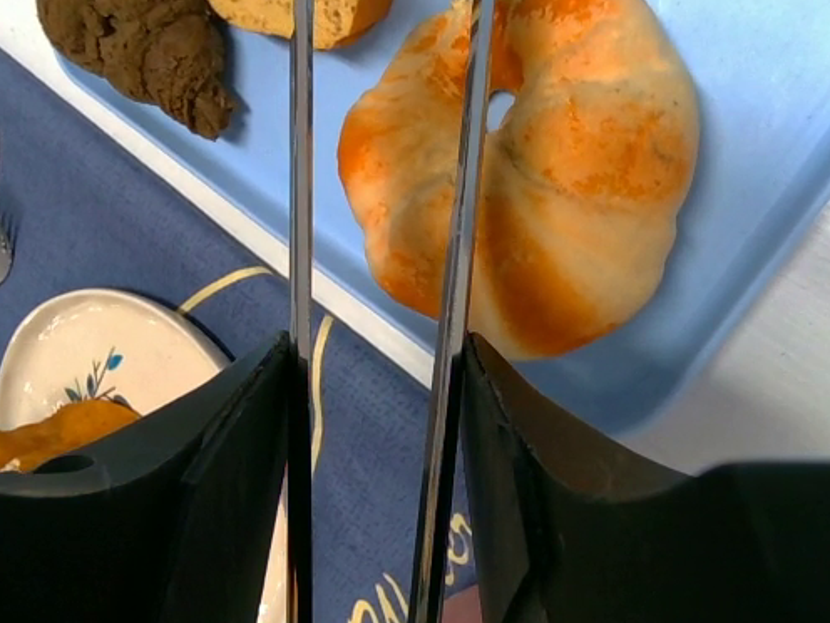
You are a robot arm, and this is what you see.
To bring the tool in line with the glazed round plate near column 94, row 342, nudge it left.
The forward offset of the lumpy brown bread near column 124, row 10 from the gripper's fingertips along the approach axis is 5 in.
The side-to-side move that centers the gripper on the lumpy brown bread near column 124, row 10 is 4 in to the left.
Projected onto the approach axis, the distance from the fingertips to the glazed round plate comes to 4 in.
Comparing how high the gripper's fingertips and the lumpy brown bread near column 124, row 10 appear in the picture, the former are lower.
